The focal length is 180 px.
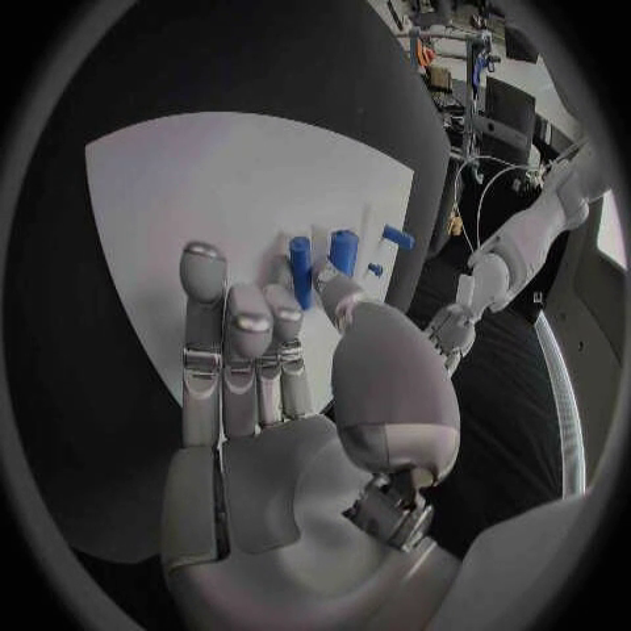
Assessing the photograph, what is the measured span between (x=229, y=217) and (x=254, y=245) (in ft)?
0.080

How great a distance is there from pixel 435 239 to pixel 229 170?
147.3 cm

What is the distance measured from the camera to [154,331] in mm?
86

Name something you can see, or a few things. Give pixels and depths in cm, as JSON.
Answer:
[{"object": "upright blue cylinder", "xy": [301, 270], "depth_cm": 13.0}, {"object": "small blue peg", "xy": [397, 238], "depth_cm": 21.0}]

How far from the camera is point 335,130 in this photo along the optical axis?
11.9 centimetres

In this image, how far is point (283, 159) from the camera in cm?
10.2

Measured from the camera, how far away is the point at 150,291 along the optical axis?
0.253 ft

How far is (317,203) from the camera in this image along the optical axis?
0.136 m

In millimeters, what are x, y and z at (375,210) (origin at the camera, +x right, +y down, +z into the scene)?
(81, -103, 197)

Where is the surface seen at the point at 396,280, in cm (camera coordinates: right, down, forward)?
(20.8, -6.6, 39.4)

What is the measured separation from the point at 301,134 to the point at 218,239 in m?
0.082

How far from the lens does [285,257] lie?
13.8 cm

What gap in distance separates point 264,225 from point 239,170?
0.035 m

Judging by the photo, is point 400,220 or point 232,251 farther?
point 400,220

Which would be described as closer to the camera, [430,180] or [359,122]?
[359,122]

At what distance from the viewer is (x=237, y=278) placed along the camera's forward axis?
11.6 cm

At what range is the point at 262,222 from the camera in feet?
0.368

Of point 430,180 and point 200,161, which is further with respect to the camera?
point 430,180
